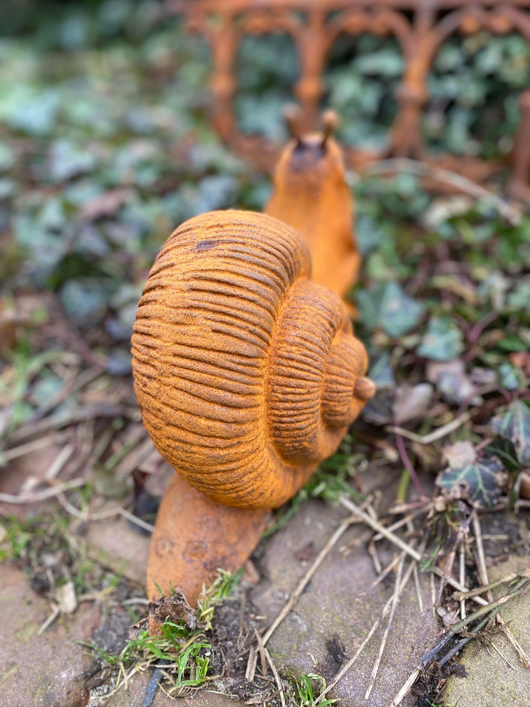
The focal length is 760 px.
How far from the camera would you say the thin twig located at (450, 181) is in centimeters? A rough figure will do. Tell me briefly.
62 cm, roughly.
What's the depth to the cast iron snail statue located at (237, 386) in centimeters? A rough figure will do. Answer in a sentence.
That's 37 cm.
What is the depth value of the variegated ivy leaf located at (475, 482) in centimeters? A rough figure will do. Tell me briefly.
Roughly 43 cm.
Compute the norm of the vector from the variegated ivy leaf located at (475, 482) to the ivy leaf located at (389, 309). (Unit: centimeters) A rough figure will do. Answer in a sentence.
They're about 14 cm apart.
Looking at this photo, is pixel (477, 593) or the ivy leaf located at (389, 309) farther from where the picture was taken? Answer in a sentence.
That would be the ivy leaf located at (389, 309).
